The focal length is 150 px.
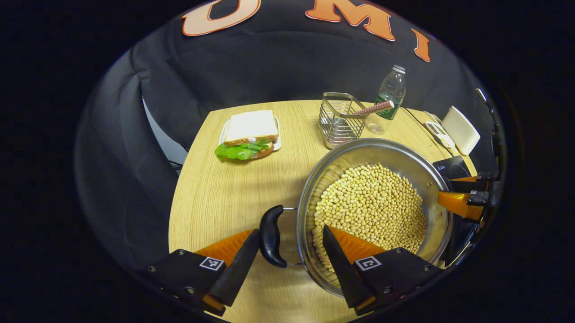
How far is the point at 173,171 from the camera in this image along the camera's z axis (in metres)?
0.51

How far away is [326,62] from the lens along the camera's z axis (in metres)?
0.36

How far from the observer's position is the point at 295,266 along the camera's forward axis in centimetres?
15.1

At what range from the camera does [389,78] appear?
19.5cm

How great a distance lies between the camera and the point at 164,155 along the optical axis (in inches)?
17.85

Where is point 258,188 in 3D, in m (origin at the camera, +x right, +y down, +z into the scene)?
(-0.048, 0.048, 0.237)

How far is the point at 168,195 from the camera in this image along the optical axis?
468 millimetres

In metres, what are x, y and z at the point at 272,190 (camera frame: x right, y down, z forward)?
(-0.023, 0.051, 0.235)

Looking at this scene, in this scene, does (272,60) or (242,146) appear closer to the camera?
(242,146)

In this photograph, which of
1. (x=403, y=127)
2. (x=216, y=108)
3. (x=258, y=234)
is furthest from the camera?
(x=216, y=108)

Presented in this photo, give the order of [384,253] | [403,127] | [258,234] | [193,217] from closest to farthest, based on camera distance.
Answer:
[384,253], [258,234], [193,217], [403,127]

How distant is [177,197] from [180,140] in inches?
16.32

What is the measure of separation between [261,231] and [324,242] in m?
0.07

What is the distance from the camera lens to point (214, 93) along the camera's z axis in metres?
0.45

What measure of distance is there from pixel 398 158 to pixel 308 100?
1.143 feet

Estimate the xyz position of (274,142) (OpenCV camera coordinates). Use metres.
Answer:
(-0.026, -0.048, 0.290)

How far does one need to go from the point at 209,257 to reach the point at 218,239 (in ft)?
0.43

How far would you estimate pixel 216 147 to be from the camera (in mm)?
304

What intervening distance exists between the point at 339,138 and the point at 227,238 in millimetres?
263

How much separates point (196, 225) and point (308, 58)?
0.58m

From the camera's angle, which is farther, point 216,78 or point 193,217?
point 216,78

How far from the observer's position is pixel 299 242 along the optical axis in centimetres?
12.2

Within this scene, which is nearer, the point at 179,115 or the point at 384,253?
the point at 384,253
